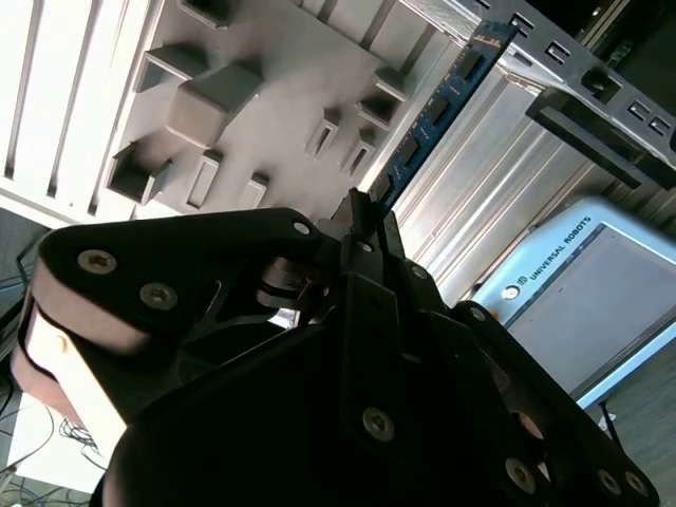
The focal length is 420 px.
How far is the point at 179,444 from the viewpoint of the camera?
57 millimetres

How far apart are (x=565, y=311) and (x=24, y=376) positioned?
481 millimetres

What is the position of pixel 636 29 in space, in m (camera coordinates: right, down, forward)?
(0.232, -0.171, 0.320)

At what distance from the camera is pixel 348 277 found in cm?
10.4

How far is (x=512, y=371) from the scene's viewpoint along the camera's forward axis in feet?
0.351

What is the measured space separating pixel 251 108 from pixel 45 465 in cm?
215.2

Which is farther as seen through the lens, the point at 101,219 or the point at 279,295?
the point at 101,219

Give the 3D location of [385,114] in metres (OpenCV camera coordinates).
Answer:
(0.039, -0.110, 0.339)

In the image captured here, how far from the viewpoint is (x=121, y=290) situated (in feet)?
0.241

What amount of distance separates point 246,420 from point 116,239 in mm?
46

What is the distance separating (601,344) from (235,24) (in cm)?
51.0

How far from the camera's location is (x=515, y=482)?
6.7cm

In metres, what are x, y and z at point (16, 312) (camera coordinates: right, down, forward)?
(-0.807, 0.156, 1.042)

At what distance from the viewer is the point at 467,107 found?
36.7 centimetres

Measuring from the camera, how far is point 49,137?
38.2 centimetres

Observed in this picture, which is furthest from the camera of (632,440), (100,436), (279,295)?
(632,440)

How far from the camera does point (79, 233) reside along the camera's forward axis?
0.262 feet

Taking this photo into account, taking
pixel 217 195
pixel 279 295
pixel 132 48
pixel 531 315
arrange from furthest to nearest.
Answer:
pixel 531 315
pixel 217 195
pixel 132 48
pixel 279 295

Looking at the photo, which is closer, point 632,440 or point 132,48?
point 132,48

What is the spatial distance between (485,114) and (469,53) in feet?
0.780

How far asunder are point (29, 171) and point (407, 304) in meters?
0.435

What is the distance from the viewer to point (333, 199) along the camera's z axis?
0.407 metres
